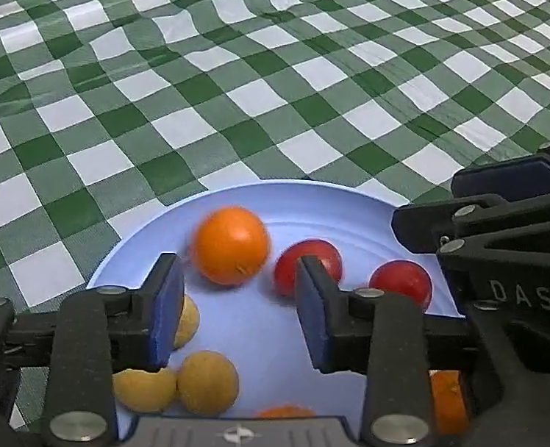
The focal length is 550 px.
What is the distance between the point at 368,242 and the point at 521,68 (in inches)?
10.97

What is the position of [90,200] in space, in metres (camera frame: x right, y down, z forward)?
(-0.108, -0.012, 0.308)

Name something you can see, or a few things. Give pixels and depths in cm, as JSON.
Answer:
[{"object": "light blue plate", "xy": [317, 211], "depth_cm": 30.5}]

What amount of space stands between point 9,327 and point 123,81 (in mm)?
326

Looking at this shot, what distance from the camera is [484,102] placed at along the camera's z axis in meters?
0.418

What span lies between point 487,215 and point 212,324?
153 millimetres

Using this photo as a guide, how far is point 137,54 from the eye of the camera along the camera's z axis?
410mm

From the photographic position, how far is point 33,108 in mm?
356

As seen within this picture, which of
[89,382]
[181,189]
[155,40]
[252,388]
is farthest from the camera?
[155,40]

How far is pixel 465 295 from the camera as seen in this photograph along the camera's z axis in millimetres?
142

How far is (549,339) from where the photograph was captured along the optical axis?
85 millimetres

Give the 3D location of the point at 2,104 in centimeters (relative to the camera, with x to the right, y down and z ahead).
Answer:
(-19.7, -8.2, 35.5)

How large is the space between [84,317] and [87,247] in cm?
20.7

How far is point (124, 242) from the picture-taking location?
10.28 inches

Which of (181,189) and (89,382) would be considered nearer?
(89,382)

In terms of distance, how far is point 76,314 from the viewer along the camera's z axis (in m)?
0.093

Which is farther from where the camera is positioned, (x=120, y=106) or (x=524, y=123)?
(x=524, y=123)

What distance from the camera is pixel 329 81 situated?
0.413 meters
